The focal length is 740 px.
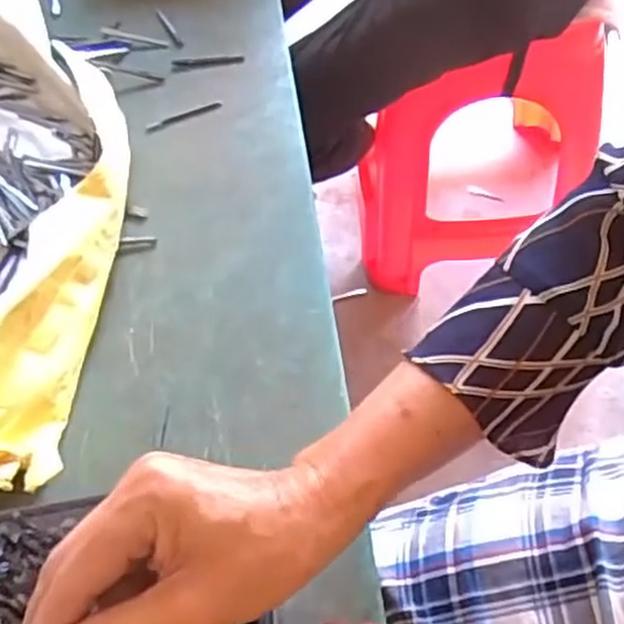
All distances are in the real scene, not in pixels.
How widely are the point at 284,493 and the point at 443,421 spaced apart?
0.246 feet

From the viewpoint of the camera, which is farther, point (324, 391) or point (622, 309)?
point (324, 391)

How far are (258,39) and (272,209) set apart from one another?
9.05 inches

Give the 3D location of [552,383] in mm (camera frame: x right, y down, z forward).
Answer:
(116, 34, 349)

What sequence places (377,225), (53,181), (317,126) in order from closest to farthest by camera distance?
(53,181), (317,126), (377,225)

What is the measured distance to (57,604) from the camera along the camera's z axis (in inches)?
11.55

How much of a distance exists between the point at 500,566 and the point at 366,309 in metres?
0.85

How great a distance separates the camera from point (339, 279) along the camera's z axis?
4.416 ft

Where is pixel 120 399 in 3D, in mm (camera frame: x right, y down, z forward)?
(-121, 55, 504)

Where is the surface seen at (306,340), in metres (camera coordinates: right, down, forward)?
(-0.002, 0.019, 0.514)

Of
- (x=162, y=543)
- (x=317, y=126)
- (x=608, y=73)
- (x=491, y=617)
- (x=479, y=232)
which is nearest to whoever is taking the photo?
(x=162, y=543)

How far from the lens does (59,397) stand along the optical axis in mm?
500

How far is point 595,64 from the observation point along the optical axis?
972mm

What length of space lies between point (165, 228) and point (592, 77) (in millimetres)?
706

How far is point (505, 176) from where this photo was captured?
144.9 centimetres

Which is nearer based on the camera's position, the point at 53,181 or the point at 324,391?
the point at 324,391

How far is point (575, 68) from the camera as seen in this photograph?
96.8 centimetres

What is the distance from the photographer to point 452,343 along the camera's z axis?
34.2cm

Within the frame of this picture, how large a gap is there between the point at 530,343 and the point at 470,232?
2.723 ft

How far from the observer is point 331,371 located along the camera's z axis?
1.637 ft

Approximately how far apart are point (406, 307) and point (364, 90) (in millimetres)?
506

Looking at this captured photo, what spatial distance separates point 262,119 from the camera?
2.152 feet

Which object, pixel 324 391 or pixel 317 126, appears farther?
pixel 317 126
